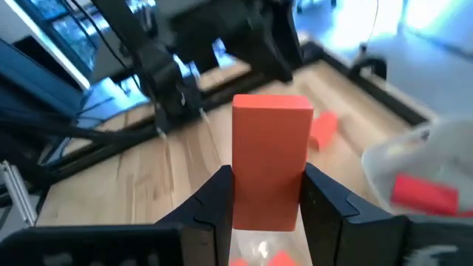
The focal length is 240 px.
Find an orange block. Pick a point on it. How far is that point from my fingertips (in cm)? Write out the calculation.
Where the fingertips would meet: at (263, 174), depth ≈ 10.9 cm
Orange block: at (271, 117), depth ≈ 8.7 cm
Ahead = object depth − fingertip depth = 8.7 − 10.9 = -2.2 cm
Right of the fingertips ≈ 0.1 cm
Down from the fingertips ≈ -2.5 cm
Straight-line distance = √(ahead² + right² + down²) = √((-2.2)² + 0.1² + (-2.5)²) = 3.3 cm
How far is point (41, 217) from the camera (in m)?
0.511
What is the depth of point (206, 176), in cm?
44.9
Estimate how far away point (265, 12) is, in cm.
20.0
